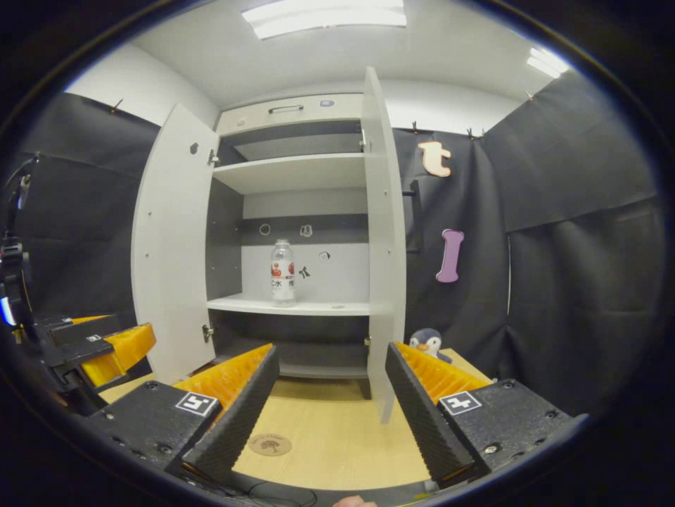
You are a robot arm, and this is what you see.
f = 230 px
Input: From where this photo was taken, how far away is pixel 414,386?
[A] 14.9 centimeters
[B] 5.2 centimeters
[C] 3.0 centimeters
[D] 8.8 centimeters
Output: [D]
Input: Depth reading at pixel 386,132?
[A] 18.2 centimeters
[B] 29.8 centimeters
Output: [B]
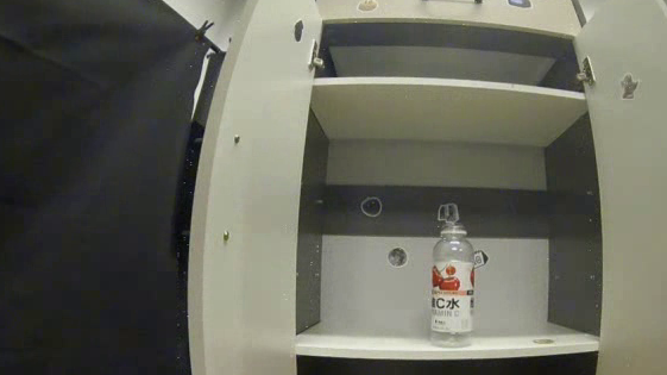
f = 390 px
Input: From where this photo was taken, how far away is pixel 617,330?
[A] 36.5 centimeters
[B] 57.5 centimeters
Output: [A]
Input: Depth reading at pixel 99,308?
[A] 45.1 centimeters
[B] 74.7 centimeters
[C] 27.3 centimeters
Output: [B]
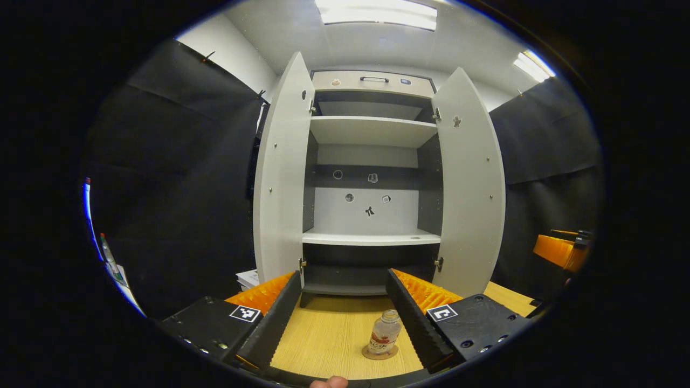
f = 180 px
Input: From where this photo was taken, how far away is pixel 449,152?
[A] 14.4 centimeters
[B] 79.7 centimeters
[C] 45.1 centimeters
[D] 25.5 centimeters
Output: [C]
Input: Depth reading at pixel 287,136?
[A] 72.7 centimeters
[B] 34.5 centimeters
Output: [B]
